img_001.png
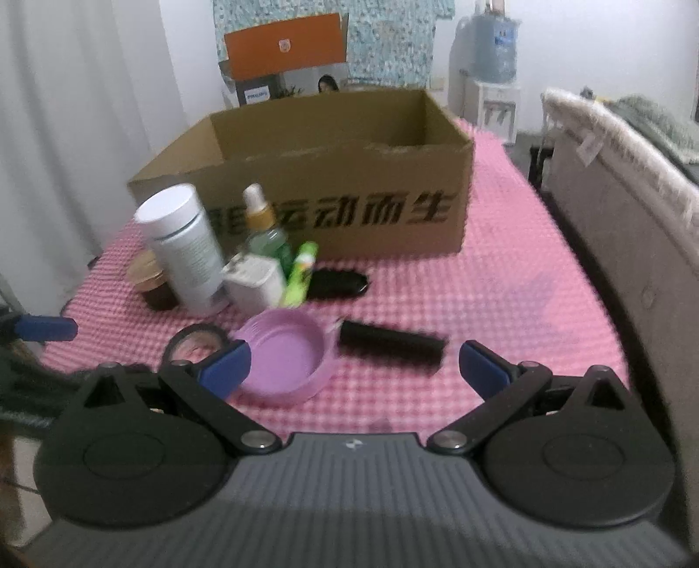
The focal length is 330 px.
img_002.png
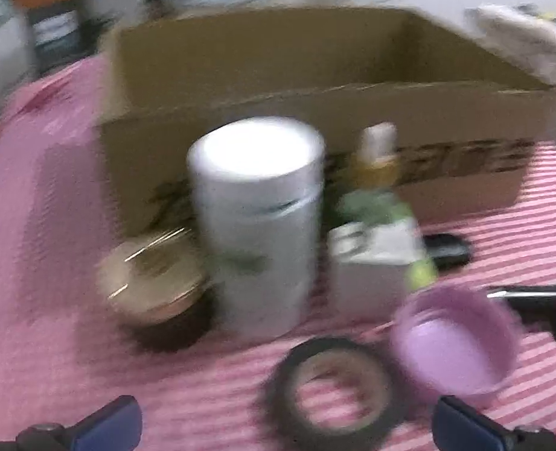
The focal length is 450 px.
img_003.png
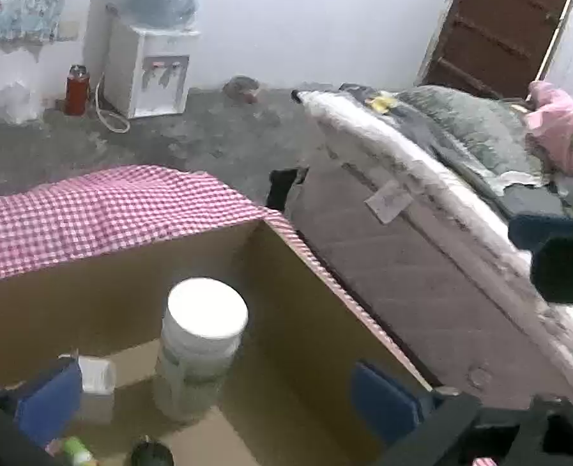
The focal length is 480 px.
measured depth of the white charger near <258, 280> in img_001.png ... 0.239 metres
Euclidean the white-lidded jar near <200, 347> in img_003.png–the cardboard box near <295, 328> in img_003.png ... 0.114 metres
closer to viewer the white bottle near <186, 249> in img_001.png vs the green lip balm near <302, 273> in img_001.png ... The white bottle
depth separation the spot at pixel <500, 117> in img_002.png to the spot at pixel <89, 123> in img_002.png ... 0.186 metres
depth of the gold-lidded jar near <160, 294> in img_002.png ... 0.213 metres
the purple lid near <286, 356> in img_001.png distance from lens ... 0.240 metres
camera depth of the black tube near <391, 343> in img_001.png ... 0.233 metres
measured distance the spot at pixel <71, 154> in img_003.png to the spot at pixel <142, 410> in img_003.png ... 1.316 metres
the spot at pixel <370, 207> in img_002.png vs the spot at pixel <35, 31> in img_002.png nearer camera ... The spot at pixel <370, 207> in img_002.png
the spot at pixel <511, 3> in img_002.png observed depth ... 2.016 metres
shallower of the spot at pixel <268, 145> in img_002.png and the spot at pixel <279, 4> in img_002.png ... The spot at pixel <268, 145> in img_002.png
